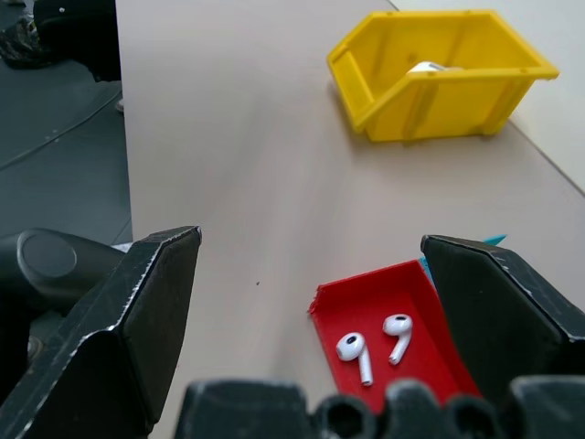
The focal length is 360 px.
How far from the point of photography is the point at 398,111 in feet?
1.010

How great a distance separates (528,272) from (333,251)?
0.197 metres

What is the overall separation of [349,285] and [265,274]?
0.197 feet

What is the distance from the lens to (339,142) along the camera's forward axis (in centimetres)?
33.9

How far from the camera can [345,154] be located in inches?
12.96

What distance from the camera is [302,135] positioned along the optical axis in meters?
0.341

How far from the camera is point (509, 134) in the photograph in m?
0.360

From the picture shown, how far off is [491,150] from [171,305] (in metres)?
0.358

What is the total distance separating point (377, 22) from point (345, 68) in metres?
0.052

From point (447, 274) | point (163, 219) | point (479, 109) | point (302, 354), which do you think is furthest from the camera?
point (479, 109)

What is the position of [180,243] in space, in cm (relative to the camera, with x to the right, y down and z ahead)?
(-2.5, 0.6, 8.4)

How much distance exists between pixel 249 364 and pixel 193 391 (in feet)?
0.580

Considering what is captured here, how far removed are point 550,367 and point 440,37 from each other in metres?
0.392

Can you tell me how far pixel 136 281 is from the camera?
64 mm

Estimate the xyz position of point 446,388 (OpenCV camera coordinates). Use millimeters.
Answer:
(92, 99, 207)

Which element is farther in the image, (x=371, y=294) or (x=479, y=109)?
(x=479, y=109)

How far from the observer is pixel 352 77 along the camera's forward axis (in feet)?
1.106

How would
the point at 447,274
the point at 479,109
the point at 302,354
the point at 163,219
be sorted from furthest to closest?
the point at 479,109 → the point at 163,219 → the point at 302,354 → the point at 447,274

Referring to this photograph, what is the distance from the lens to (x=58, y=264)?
0.381 m

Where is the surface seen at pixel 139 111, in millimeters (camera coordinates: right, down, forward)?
(-145, -104, 351)

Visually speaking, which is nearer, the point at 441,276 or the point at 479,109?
the point at 441,276

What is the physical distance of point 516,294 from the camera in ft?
0.213

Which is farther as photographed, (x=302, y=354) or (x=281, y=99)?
(x=281, y=99)
